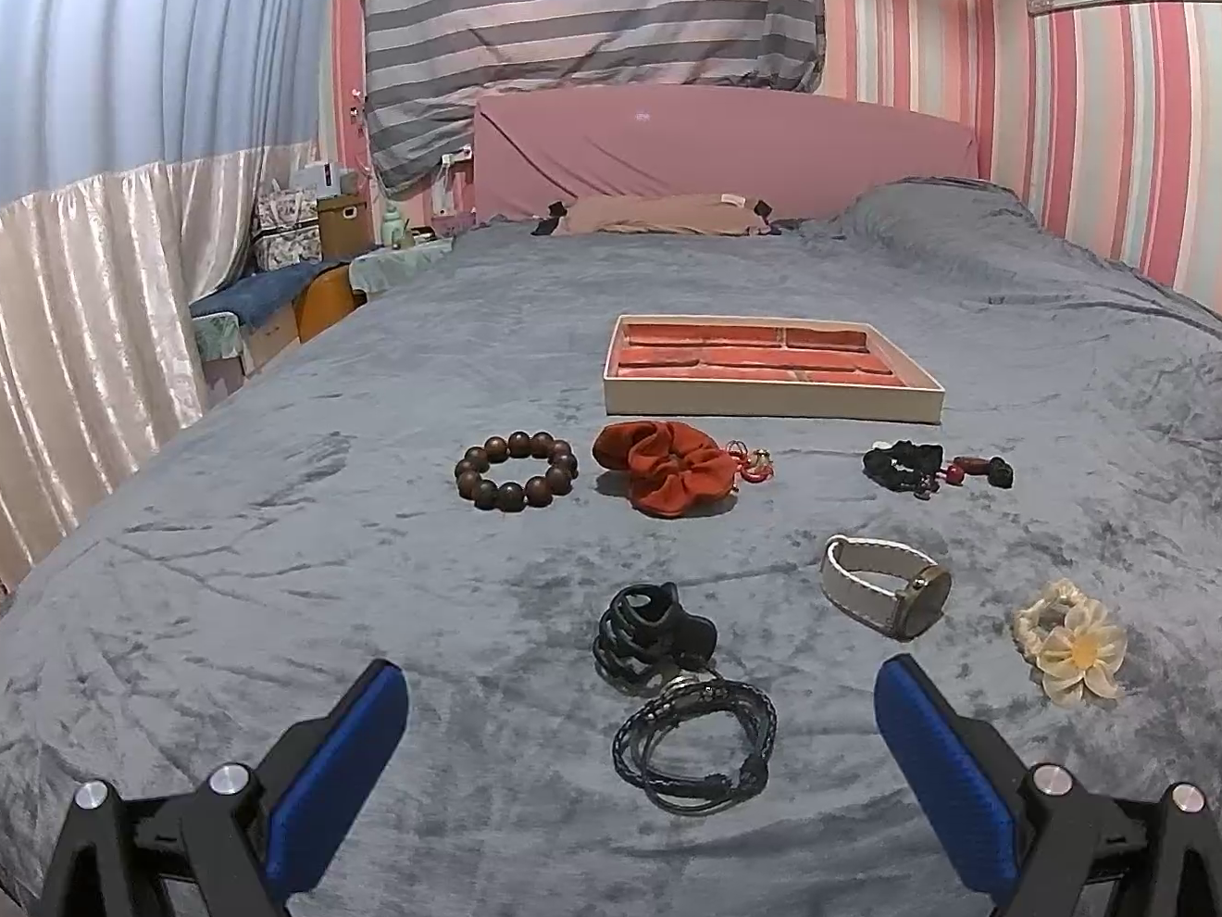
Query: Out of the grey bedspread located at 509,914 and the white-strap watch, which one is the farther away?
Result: the white-strap watch
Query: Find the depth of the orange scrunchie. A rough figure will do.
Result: 15 in
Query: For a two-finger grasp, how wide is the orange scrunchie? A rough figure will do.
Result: 3 in
